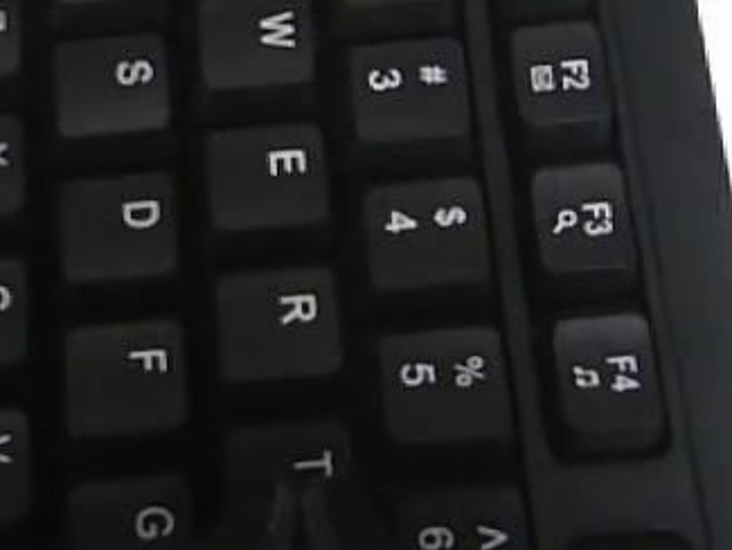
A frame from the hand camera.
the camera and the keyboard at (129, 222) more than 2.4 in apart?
yes
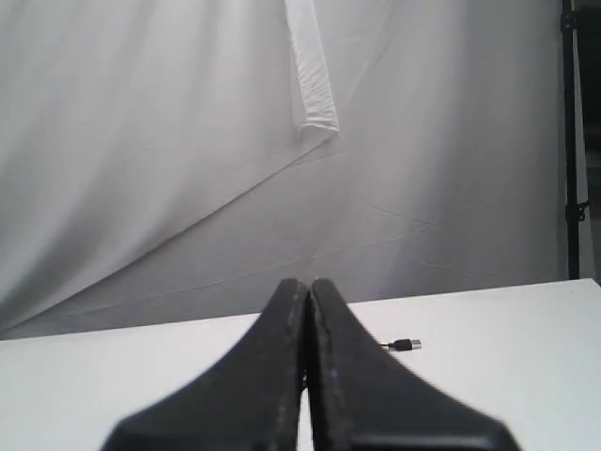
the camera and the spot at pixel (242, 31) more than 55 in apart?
no
